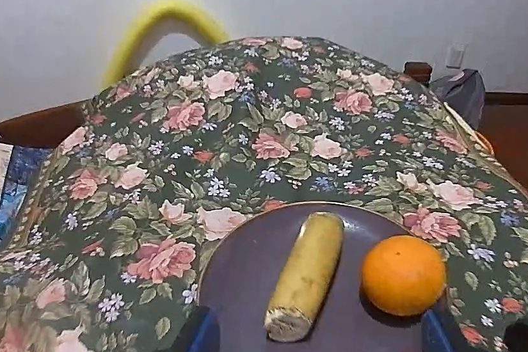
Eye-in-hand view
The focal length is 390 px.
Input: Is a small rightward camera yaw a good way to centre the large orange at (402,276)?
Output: yes
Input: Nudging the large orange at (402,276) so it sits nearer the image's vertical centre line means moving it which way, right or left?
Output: left
